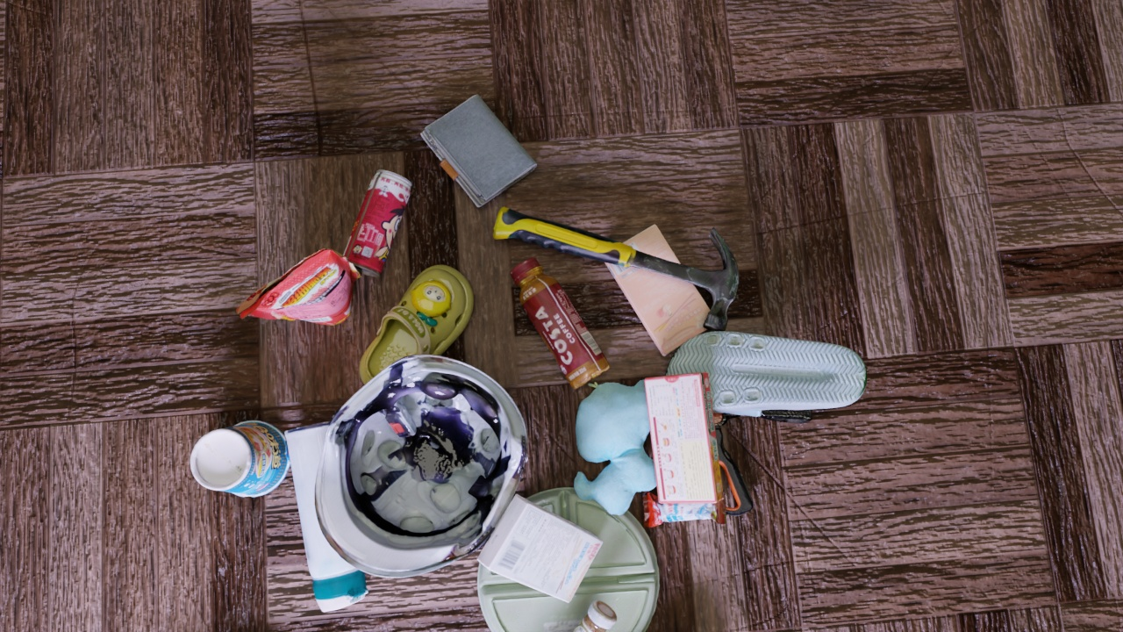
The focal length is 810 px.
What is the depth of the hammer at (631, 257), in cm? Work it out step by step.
Opposite edges: (502, 207), (730, 305)
True size across the line of sight ≈ 32.1 cm
Apparent size = √((730 - 502)² + (305 - 207)²) = 248 px
Depth = focal length × true size / apparent size = 810 × 32.1 / 248 = 104.8 cm
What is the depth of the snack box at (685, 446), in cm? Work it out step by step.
Opposite edges: (676, 375), (690, 503)
True size across the line of sight ≈ 15.8 cm
Apparent size = √((690 - 676)² + (503 - 375)²) = 129 px
Depth = focal length × true size / apparent size = 810 × 15.8 / 129 = 99.2 cm
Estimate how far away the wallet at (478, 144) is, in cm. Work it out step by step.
Opposite edges: (445, 114), (508, 187)
True size across the line of sight ≈ 13.0 cm
Apparent size = √((508 - 445)² + (187 - 114)²) = 96 px
Depth = focal length × true size / apparent size = 810 × 13.0 / 96 = 109.7 cm
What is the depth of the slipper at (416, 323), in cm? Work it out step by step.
Opposite edges: (456, 269), (363, 382)
True size across the line of sight ≈ 18.6 cm
Apparent size = √((456 - 363)² + (382 - 269)²) = 146 px
Depth = focal length × true size / apparent size = 810 × 18.6 / 146 = 103.2 cm
